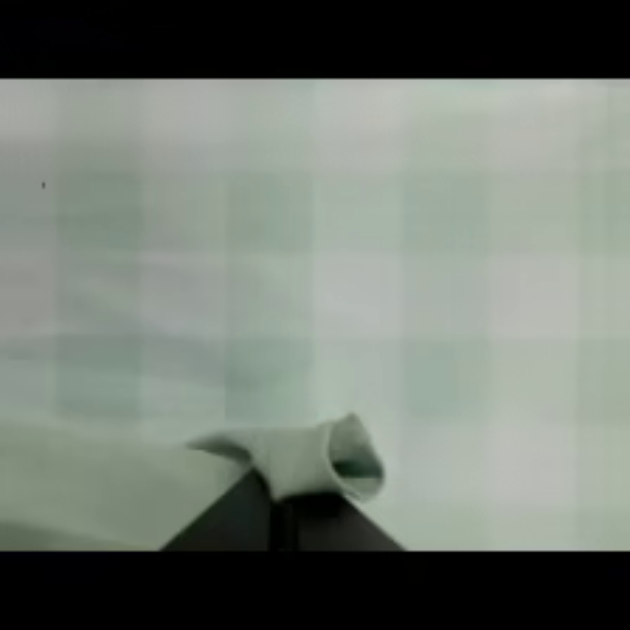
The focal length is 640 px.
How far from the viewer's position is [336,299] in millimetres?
297

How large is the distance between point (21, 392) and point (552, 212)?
25.8 centimetres

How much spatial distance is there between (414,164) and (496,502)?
159 mm

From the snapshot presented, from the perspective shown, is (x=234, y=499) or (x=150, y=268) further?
(x=150, y=268)

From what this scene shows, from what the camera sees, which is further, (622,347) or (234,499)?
(622,347)

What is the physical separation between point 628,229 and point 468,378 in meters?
0.098

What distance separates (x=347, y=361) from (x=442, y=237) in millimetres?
71

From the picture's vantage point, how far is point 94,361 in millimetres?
302

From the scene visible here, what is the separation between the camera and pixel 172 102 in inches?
11.52

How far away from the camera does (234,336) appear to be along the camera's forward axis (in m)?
0.299

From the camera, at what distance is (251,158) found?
11.56 inches

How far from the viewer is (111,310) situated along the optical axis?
30.1cm

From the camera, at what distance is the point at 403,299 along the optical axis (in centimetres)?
29.6

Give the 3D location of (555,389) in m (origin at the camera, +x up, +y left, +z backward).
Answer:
(-0.018, -0.128, -0.293)

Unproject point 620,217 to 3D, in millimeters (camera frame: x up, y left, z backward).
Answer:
(59, -156, -291)

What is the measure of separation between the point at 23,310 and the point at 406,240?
181 millimetres

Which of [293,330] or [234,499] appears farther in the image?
[293,330]

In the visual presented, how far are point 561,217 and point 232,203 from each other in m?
0.149

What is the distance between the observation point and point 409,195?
29.5 centimetres

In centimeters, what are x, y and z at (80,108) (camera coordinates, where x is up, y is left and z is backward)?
(11.0, 8.8, -29.4)

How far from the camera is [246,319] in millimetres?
299
